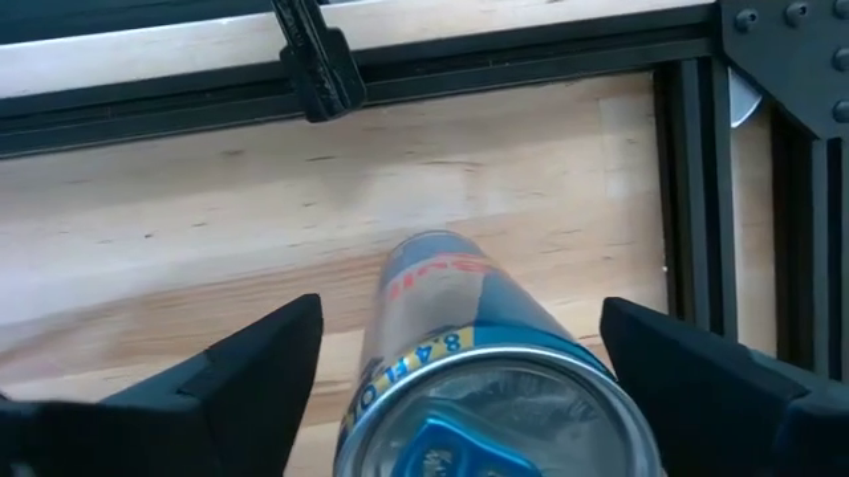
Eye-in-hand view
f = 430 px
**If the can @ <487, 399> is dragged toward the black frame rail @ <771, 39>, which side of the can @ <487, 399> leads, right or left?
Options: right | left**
right

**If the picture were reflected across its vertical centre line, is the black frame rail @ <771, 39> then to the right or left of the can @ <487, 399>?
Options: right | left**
left

